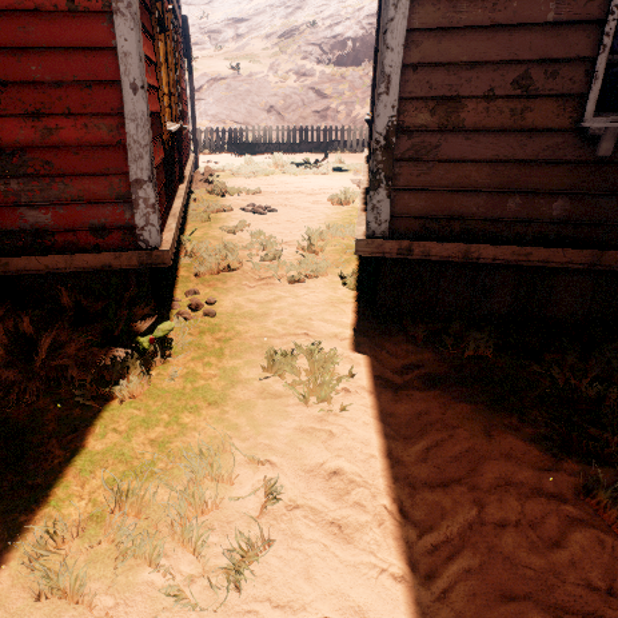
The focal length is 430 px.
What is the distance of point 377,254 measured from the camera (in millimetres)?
3446

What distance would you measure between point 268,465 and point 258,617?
0.72 meters

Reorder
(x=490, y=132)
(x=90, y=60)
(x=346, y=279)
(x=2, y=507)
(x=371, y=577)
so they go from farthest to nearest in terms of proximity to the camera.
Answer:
(x=346, y=279) → (x=490, y=132) → (x=90, y=60) → (x=2, y=507) → (x=371, y=577)

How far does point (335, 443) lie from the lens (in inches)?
98.2

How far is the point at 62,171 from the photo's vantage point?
295cm

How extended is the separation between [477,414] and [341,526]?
119 cm

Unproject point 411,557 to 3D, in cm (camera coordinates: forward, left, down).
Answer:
(194, -41, 103)

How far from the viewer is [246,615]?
5.48 feet

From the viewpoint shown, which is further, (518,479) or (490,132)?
(490,132)

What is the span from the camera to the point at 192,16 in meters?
36.7

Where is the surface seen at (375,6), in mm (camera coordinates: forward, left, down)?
(26918, -4285, -19832)

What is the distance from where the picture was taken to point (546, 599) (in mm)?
1840

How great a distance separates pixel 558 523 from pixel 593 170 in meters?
2.32

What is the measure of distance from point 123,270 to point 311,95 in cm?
2127

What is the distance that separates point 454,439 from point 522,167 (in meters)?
1.97

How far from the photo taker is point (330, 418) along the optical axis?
2.68m

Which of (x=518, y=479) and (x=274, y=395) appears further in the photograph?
(x=274, y=395)

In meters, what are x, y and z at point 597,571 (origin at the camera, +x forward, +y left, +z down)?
(1.94, -1.13, 1.03)

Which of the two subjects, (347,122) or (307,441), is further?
(347,122)

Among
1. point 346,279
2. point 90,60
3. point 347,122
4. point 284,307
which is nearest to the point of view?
point 90,60

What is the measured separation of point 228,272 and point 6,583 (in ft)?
11.4

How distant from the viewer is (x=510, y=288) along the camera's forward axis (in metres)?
3.67

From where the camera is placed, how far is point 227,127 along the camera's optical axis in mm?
18544
